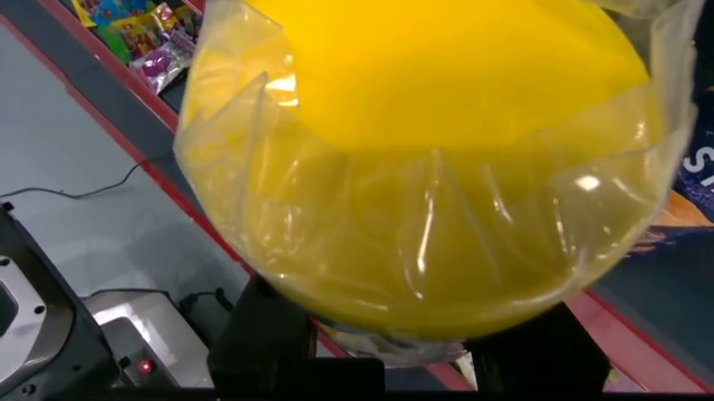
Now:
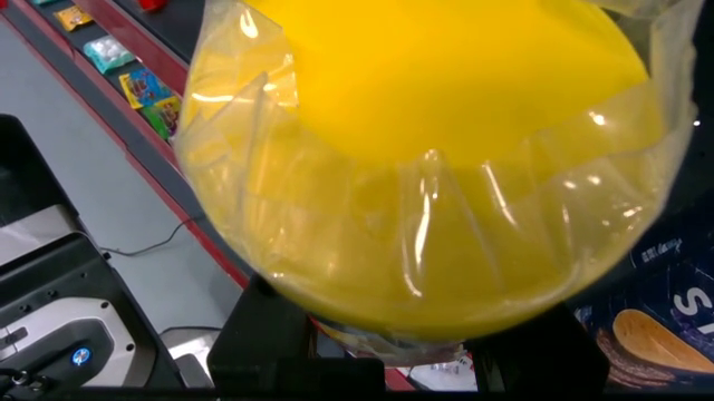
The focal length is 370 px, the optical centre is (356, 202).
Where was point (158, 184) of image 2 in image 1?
[109, 121]
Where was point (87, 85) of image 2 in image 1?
[9, 0]
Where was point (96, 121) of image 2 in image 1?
[25, 46]
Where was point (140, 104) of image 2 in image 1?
[92, 22]
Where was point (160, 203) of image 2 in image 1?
[110, 143]
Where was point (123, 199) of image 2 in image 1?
[66, 137]
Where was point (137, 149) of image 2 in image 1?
[81, 82]
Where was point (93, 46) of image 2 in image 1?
out of view
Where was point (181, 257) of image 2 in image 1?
[137, 201]
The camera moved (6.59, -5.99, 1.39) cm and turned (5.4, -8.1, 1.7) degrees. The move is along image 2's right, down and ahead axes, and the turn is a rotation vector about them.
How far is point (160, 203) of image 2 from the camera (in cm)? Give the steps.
Match in image 1: (110, 143)
Lens distortion: small
With the camera's turn undone = (110, 143) rotated by (-5.4, 8.1, -1.7) degrees = (180, 187)
Parallax in x = 180 - 160 = 20 px
Pixels from centre = 180 - 356 = -176 px
Depth = (focal length · move right - pixels from centre · move ahead) / parallax = (370 · 6.59 - (-176) · 1.39) / 20 = (2438.3 - (-244.64)) / 20 = 2682.94 / 20 = 134.1 cm
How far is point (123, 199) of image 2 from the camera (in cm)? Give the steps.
Match in image 1: (66, 137)
Lens distortion: small
With the camera's turn undone = (66, 137) rotated by (-5.4, 8.1, -1.7) degrees = (144, 184)
Parallax in x = 144 - 123 = 21 px
Pixels from centre = 144 - 356 = -212 px
Depth = (focal length · move right - pixels from centre · move ahead) / parallax = (370 · 6.59 - (-212) · 1.39) / 21 = (2438.3 - (-294.68)) / 21 = 2732.98 / 21 = 130.1 cm
